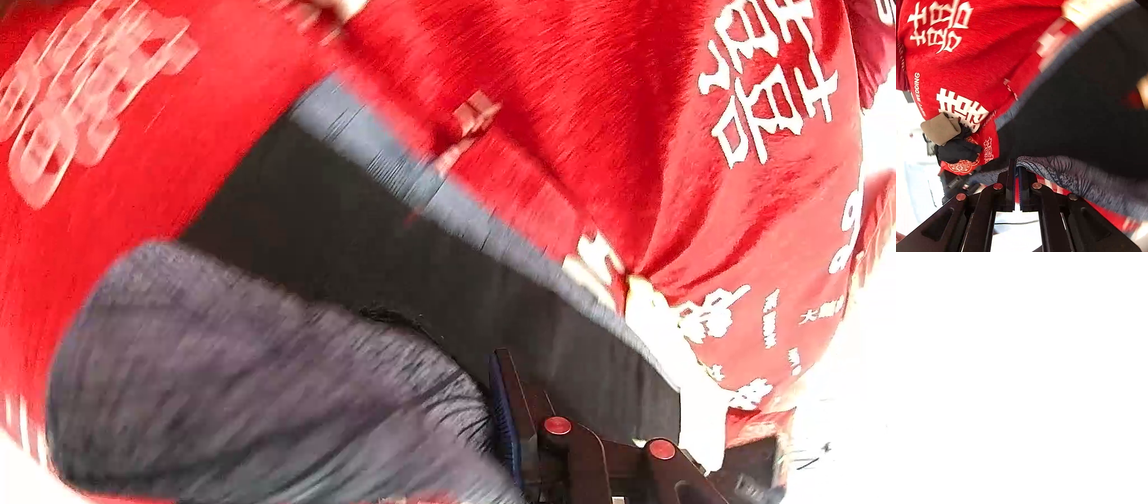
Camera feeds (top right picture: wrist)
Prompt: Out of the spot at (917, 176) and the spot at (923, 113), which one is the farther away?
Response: spot at (917, 176)

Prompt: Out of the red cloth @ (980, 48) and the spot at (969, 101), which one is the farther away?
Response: spot at (969, 101)

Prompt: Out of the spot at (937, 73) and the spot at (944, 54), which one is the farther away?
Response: spot at (937, 73)

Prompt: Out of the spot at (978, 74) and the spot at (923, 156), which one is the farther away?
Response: spot at (923, 156)

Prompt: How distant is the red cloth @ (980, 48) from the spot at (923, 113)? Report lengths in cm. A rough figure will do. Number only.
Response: 72

